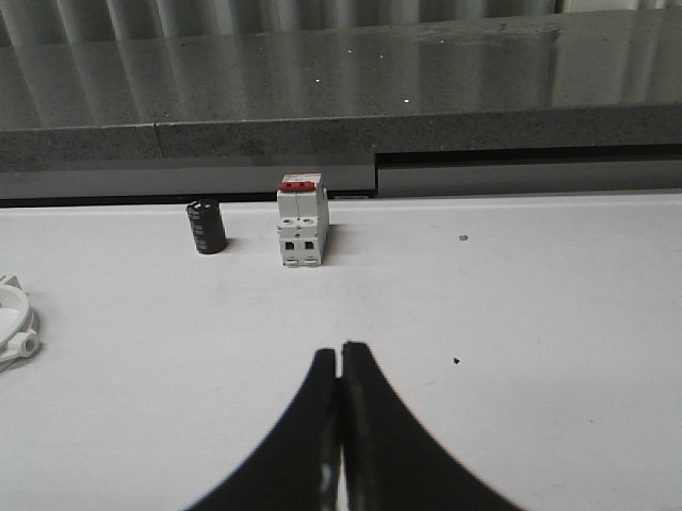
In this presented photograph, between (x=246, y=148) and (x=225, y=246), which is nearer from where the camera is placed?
(x=225, y=246)

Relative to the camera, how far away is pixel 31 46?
112.0cm

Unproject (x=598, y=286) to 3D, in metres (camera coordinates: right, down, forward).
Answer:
(0.205, 0.034, 0.416)

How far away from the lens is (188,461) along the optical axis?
0.30 metres

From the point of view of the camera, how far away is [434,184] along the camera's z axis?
0.57 m

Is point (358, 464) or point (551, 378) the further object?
point (551, 378)

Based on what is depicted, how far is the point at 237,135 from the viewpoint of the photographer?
1.780 ft

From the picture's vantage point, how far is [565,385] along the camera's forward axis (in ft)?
1.08

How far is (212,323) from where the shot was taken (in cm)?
41.2

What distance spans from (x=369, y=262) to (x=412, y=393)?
0.16 meters

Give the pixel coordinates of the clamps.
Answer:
[16,331]

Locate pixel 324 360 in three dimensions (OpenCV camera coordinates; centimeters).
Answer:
(-0.3, 2.4, 10.7)

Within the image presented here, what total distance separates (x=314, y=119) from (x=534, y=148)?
227mm

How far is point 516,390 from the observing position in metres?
0.33

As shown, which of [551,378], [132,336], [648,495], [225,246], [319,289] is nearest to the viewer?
[648,495]

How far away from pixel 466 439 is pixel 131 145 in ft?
1.46

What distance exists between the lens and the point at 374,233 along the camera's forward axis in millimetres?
515

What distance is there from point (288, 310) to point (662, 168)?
0.41m
